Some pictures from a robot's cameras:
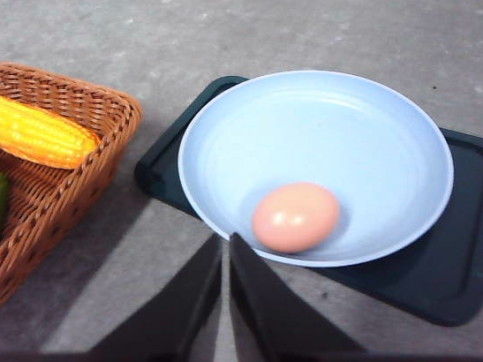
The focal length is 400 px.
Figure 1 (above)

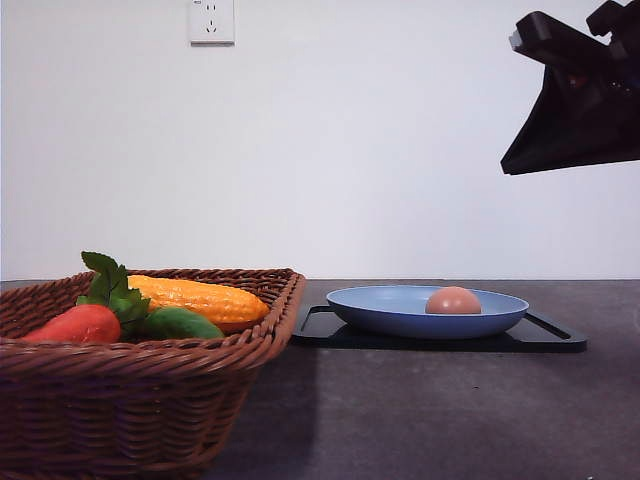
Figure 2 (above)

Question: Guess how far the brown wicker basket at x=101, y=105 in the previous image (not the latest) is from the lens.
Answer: ~334 mm

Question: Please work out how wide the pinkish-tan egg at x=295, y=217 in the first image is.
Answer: ~58 mm

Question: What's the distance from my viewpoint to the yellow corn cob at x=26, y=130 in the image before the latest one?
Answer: ~322 mm

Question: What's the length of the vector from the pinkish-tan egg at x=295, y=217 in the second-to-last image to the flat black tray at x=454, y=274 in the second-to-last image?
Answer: ~106 mm

